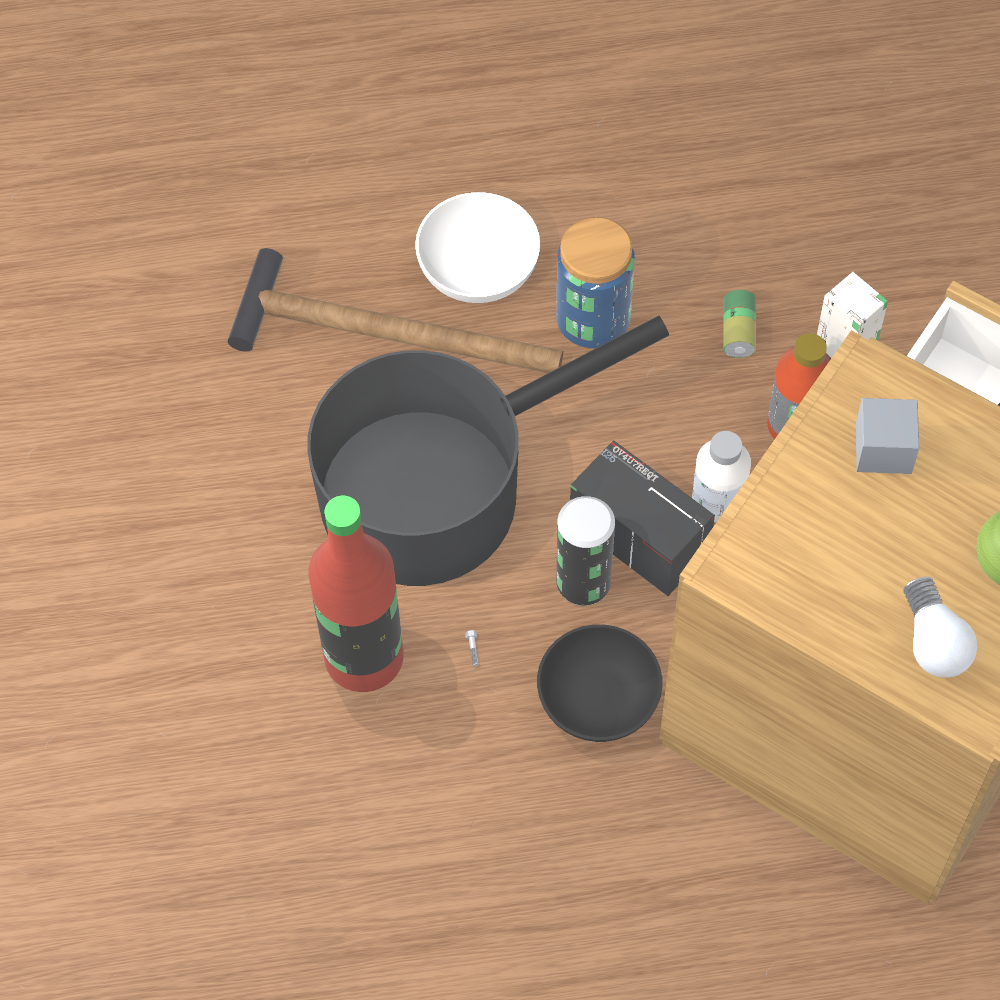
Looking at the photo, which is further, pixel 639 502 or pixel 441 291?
pixel 441 291

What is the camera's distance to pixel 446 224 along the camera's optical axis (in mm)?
2536

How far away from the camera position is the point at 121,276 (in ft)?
8.328

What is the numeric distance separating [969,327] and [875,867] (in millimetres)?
522

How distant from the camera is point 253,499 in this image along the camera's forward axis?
7.928 feet

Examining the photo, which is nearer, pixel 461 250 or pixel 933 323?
pixel 933 323

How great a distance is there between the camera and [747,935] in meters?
2.206

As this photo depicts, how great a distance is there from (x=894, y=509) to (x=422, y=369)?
564mm

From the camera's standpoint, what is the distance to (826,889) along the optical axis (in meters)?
2.225

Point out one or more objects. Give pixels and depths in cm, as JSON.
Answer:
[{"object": "bowl", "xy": [599, 683], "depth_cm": 231.7}, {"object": "bulb", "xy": [938, 632], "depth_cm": 190.4}]

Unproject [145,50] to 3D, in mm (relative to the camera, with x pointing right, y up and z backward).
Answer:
(-387, 490, -2673)

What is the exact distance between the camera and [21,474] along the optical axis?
95.76 inches

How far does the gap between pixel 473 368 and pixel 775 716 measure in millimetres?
483

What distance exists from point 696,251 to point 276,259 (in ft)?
1.426

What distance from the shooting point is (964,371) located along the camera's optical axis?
2361 mm

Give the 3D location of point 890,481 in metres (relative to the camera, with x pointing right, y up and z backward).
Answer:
(0.322, 0.015, -2.021)

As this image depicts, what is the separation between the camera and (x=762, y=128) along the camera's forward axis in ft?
8.581
